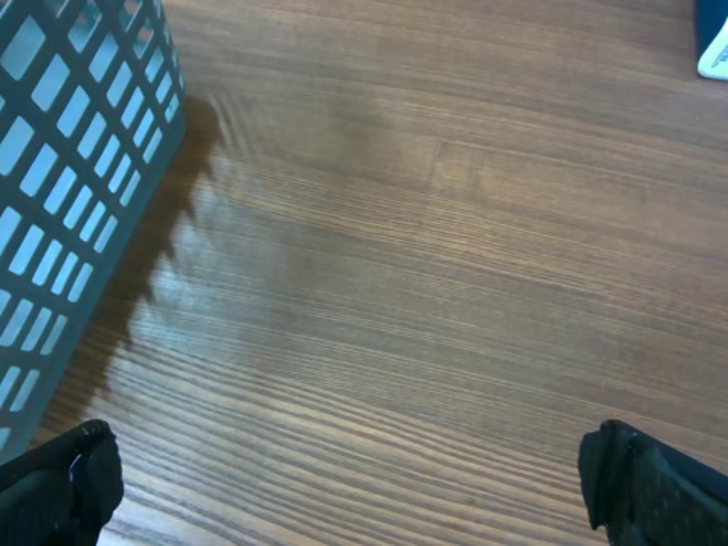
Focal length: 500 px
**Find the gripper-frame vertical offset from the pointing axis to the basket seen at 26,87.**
2.0in up

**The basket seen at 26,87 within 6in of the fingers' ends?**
no

